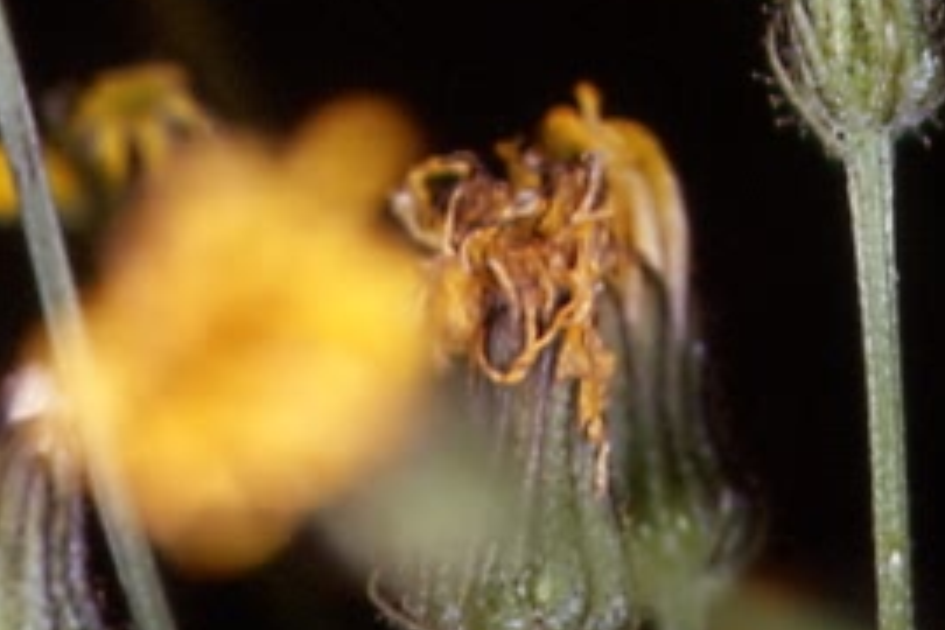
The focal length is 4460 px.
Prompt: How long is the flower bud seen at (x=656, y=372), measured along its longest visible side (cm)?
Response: Roughly 1.6 cm at its longest.

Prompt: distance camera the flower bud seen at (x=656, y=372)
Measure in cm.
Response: It's 13.4 cm away.

